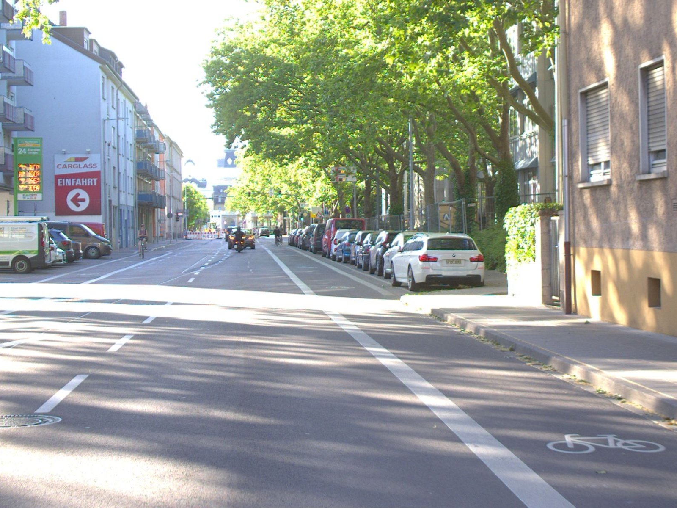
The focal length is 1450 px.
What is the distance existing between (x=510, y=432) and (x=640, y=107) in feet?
32.8

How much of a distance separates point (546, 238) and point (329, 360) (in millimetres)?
10706

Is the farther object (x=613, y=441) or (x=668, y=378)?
(x=668, y=378)

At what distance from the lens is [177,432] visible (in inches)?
417

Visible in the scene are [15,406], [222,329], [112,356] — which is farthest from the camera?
[222,329]

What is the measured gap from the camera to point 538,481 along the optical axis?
8580mm

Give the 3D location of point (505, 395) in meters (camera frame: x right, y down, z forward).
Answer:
(1.46, 1.23, 12.67)

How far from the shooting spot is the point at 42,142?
3055 inches

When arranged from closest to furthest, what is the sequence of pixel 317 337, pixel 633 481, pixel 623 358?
pixel 633 481 < pixel 623 358 < pixel 317 337

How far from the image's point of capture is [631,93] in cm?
2004

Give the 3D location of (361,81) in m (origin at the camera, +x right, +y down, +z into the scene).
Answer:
(0.80, -6.09, 51.69)

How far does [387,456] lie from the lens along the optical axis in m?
9.46

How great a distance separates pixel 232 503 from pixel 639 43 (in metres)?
13.1

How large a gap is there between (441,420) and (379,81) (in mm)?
40854

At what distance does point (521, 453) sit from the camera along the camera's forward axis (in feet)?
31.5

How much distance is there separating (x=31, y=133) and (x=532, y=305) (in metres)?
57.0

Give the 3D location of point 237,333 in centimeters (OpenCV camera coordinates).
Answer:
(-139, 109, 1998)

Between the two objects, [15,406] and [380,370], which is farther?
[380,370]

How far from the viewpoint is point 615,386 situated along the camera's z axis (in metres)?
13.5

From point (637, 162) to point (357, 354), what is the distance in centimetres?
528

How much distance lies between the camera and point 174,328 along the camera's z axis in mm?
20775

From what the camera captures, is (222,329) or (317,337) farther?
(222,329)

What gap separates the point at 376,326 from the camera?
71.5 ft
